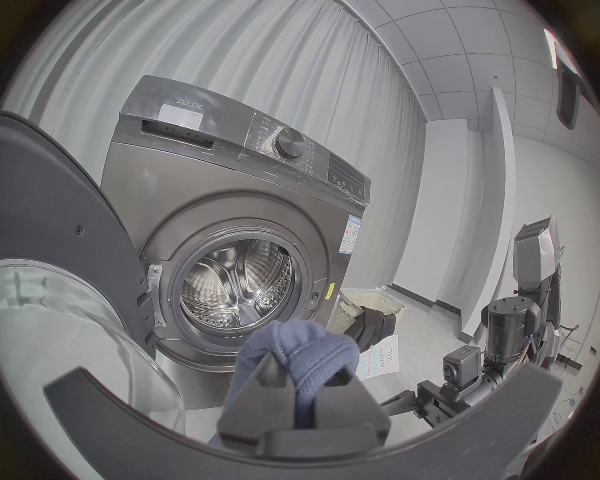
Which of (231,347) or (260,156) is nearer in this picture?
(260,156)

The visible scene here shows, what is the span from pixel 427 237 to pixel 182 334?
264.7 centimetres

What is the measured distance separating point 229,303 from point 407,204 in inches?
89.56

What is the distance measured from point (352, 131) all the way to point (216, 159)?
4.115 feet

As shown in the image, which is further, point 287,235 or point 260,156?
point 287,235

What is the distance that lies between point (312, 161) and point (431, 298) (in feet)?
8.285

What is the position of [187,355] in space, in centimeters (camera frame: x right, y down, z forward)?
(-26.2, 27.3, 28.1)

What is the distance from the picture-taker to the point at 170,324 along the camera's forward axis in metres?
0.250

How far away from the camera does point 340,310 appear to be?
31.98 inches

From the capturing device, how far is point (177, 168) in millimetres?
201

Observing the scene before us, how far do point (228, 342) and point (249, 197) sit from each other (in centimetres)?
36.2

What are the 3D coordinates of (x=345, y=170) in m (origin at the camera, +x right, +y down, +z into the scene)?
(0.117, -0.176, 0.389)

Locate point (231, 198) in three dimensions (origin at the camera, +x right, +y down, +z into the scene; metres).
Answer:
(-0.121, -0.070, 0.270)

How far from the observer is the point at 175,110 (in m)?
0.165

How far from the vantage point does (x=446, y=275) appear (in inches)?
68.09

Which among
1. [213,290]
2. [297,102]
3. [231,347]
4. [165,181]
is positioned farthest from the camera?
[297,102]

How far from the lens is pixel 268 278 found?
60.0cm

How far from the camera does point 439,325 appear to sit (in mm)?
1310

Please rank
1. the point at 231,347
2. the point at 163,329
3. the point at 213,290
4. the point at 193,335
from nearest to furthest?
the point at 163,329 < the point at 193,335 < the point at 231,347 < the point at 213,290

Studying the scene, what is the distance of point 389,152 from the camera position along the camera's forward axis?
141.6 cm

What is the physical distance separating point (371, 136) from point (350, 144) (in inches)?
12.24

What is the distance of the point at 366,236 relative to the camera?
5.009 ft

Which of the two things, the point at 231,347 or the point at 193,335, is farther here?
the point at 231,347
